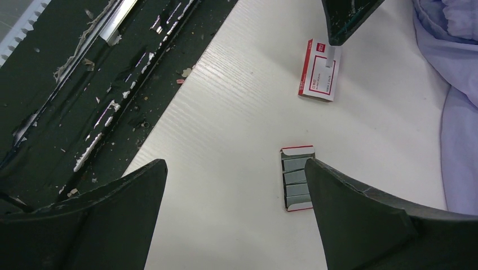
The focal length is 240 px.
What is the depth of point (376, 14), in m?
0.308
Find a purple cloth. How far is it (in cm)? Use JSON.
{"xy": [448, 50], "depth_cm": 29.3}
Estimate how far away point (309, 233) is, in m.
0.290
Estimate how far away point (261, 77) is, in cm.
28.4
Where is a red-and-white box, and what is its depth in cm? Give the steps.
Pixel: (319, 75)
Endpoints: (315, 97), (325, 43)
Size in the image = √((325 − 315)² + (97 − 43)²) = 55 px
Actual size ≈ 6.6 cm
Depth = focal length × actual size ÷ size in the image = 240 × 6.6 ÷ 55 = 28.8 cm
